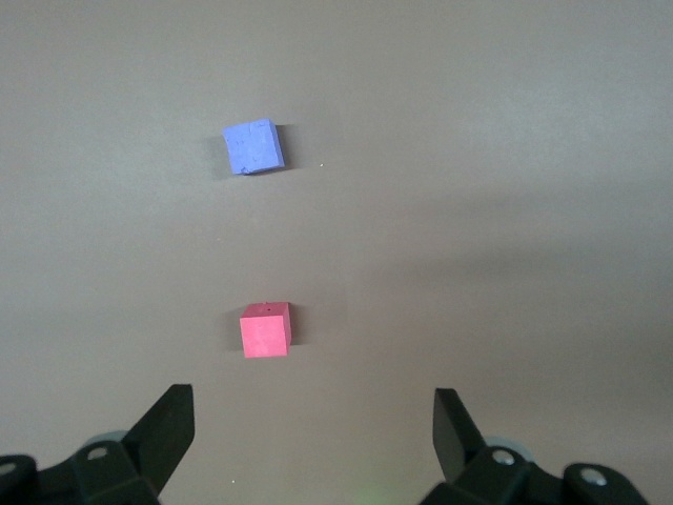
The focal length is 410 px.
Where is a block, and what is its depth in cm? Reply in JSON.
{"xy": [253, 146], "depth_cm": 51.3}
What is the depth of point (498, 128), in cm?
56.8
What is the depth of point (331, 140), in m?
0.57
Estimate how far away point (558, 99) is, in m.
0.56
